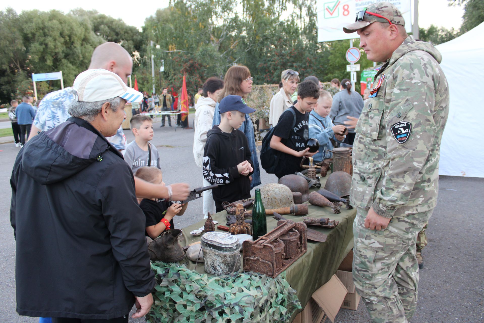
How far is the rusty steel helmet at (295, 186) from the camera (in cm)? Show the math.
Opposite edges: (280, 178), (307, 200)
Physical size ≈ 33.1 cm
Size in the image = √((307 - 280)² + (200 - 178)²) = 35 px
Focal length ≈ 340 px
Distance = focal length · physical size / size in the image = 340 · 33.1 / 35 = 321.5 cm
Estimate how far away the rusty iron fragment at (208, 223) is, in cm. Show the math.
Opposite edges: (209, 212), (209, 231)
Physical size ≈ 13.7 cm
Size in the image = 231 - 212 = 19 px
Distance = focal length · physical size / size in the image = 340 · 13.7 / 19 = 245.2 cm
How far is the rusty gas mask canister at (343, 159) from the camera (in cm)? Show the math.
Opposite edges: (348, 147), (348, 173)
Physical size ≈ 29.3 cm
Size in the image = 173 - 147 = 26 px
Distance = focal length · physical size / size in the image = 340 · 29.3 / 26 = 383.2 cm
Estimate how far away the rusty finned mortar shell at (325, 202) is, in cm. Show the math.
Opposite edges: (308, 195), (340, 209)
Physical size ≈ 29.9 cm
Size in the image = √((340 - 308)² + (209 - 195)²) = 35 px
Distance = focal length · physical size / size in the image = 340 · 29.9 / 35 = 290.5 cm
